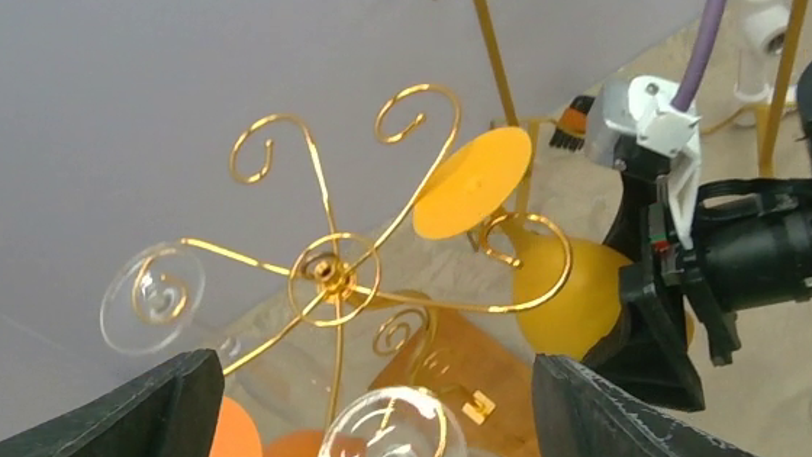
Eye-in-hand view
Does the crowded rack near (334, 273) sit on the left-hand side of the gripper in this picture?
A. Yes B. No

A

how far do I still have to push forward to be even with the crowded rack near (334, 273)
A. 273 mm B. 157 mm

B

